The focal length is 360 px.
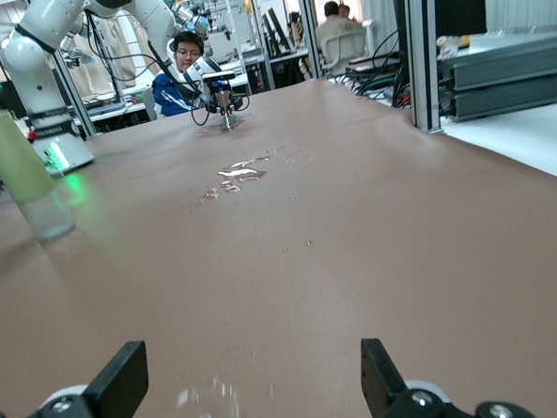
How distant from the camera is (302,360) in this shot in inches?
12.11

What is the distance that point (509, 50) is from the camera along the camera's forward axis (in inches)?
29.81

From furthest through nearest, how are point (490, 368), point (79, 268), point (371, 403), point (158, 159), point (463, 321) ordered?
1. point (158, 159)
2. point (79, 268)
3. point (463, 321)
4. point (490, 368)
5. point (371, 403)

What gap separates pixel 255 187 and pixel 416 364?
465 millimetres

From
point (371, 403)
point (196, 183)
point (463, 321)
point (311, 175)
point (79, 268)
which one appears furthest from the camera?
point (196, 183)

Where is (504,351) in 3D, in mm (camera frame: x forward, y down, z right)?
(272, 108, 172)

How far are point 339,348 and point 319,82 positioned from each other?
1.573 metres

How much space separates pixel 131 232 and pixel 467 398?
55.2 centimetres

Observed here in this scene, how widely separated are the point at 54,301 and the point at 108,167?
2.347ft

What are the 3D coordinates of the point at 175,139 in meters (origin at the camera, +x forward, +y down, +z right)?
(1.269, -0.243, -0.361)

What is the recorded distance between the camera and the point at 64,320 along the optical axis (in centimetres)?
43.6

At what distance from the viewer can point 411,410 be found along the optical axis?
9.8 centimetres

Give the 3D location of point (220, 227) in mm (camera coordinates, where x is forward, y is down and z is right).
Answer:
(569, 29, -91)

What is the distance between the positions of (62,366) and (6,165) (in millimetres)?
412

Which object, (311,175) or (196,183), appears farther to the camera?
(196,183)

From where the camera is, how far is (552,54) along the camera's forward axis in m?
0.724

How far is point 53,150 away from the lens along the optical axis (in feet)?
3.673

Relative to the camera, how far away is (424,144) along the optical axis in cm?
68.7

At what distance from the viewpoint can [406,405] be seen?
101mm

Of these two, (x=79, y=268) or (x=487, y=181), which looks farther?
(x=79, y=268)

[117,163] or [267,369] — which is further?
[117,163]

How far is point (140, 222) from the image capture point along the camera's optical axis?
26.01 inches

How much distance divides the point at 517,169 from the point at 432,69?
26.6cm
